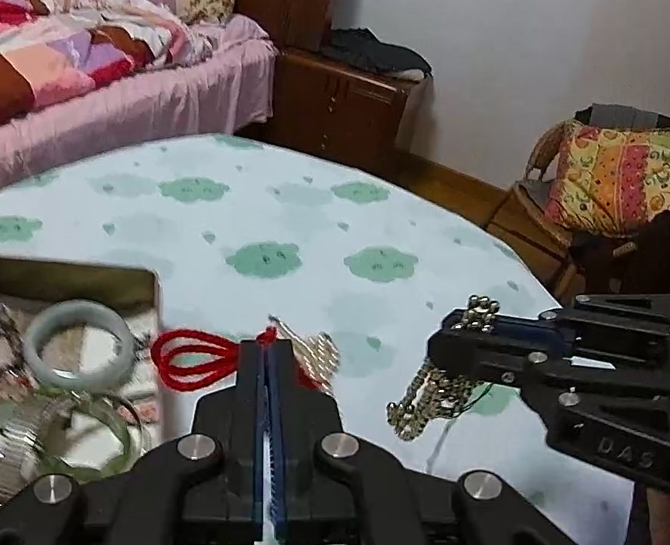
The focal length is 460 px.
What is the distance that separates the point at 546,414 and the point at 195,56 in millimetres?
1467

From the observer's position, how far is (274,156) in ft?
1.769

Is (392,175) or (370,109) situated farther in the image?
(392,175)

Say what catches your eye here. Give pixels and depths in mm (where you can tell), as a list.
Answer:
- green bangle (97, 429)
- table (254, 211): 448 mm
- red cord (191, 361)
- pale jade bangle (79, 343)

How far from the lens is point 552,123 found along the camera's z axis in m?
1.782

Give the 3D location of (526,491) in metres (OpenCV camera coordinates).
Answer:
(0.134, 0.147, 0.269)

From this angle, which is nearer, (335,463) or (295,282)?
(335,463)

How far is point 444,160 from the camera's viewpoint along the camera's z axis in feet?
6.694

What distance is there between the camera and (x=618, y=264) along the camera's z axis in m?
0.938

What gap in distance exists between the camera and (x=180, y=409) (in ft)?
0.863

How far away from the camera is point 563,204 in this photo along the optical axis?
1118 mm

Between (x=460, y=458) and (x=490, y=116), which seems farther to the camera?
(x=490, y=116)

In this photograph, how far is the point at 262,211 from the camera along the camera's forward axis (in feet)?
1.479

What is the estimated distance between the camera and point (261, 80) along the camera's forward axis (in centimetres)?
159.2

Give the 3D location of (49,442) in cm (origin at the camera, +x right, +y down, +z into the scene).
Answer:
(-14.2, 9.2, 19.4)

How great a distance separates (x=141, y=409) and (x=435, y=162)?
198.6 cm

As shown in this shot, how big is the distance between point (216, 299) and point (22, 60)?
3.104 feet

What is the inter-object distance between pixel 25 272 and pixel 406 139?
1.769m
